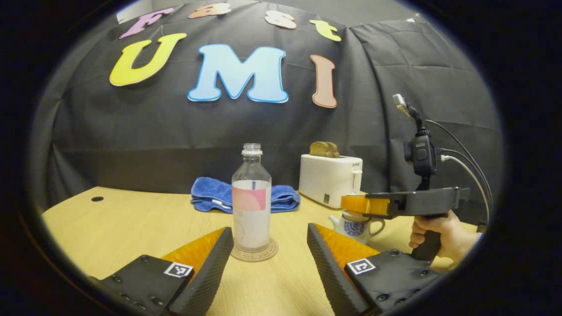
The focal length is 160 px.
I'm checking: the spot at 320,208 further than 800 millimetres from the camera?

no

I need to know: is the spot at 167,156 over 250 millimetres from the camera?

yes

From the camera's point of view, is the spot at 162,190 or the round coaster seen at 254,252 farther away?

the spot at 162,190

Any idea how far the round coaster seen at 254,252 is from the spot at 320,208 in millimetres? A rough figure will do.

291 millimetres

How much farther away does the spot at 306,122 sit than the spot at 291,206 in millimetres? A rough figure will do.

177 millimetres

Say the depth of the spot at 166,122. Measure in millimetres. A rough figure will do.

435 millimetres

